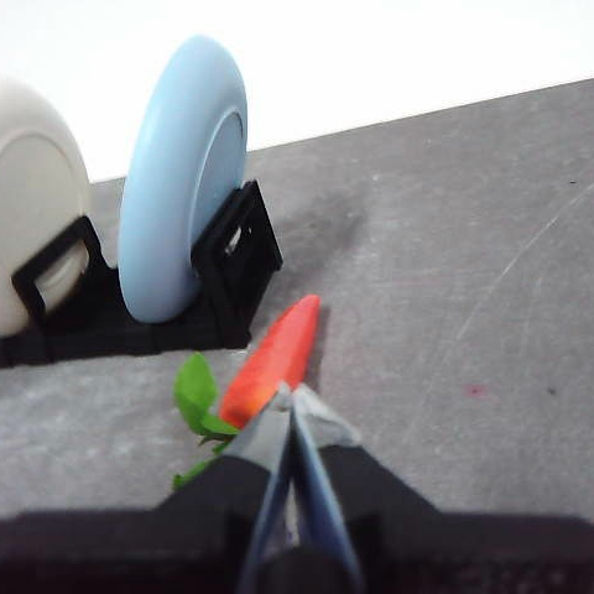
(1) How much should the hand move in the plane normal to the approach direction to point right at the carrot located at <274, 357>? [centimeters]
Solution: Left by 1.0 cm and down by 7.6 cm
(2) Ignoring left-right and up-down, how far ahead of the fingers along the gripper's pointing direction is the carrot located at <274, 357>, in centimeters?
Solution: 16.9 cm
